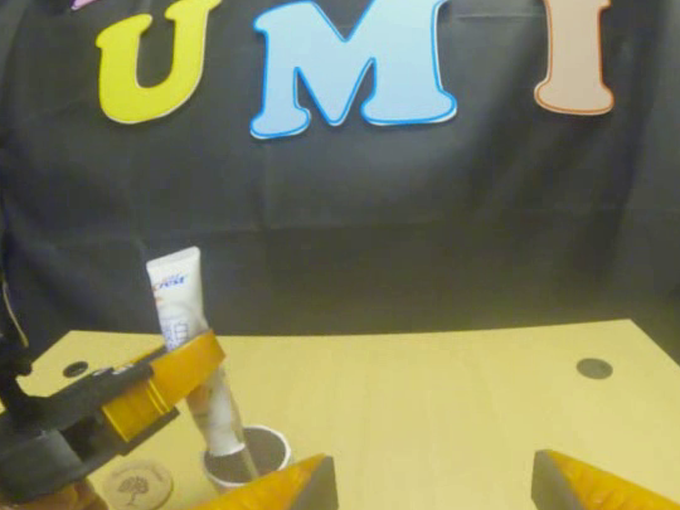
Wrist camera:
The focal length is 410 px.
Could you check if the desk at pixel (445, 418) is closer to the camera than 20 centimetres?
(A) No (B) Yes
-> A
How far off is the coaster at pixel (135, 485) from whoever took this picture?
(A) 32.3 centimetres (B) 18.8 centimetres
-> A
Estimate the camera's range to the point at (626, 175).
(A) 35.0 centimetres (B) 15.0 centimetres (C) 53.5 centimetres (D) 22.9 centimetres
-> C
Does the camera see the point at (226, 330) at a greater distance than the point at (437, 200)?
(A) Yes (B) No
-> A
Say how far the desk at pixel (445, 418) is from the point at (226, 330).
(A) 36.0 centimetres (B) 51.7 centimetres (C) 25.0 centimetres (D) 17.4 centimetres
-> B
